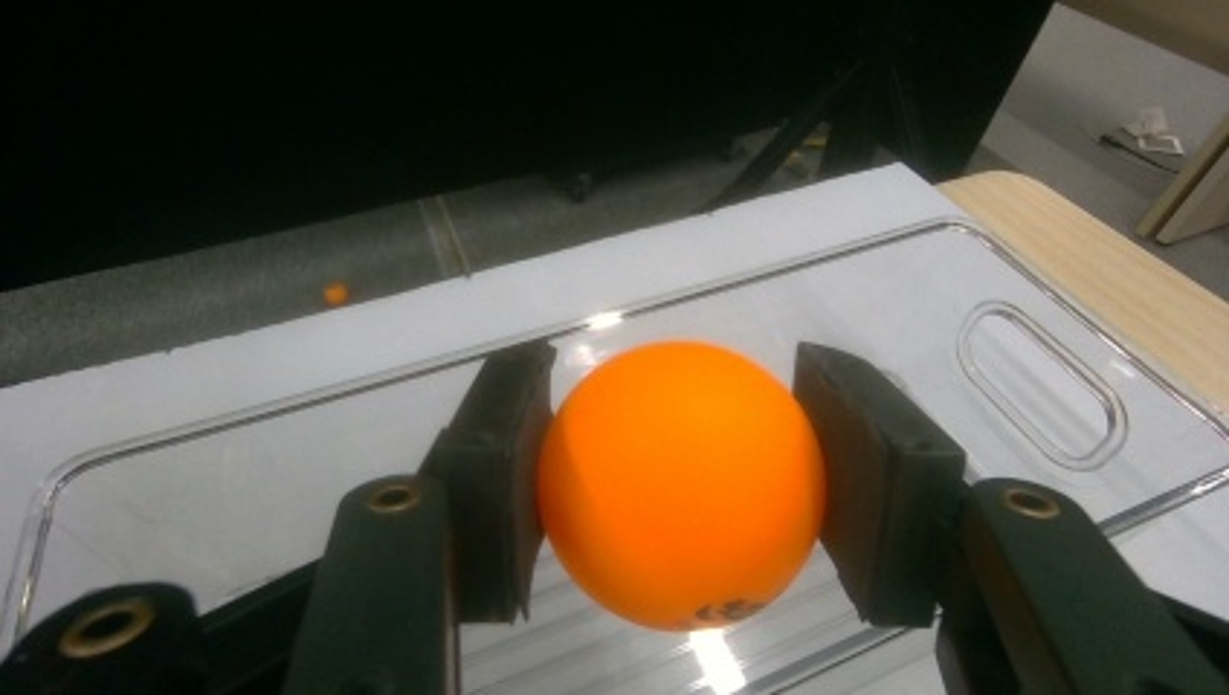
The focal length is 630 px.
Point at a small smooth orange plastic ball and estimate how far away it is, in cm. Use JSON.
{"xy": [679, 464], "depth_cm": 6.5}
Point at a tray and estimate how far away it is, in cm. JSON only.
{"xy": [192, 508], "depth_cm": 15.9}
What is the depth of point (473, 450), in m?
0.061
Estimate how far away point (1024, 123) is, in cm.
175.9
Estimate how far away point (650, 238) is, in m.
0.309
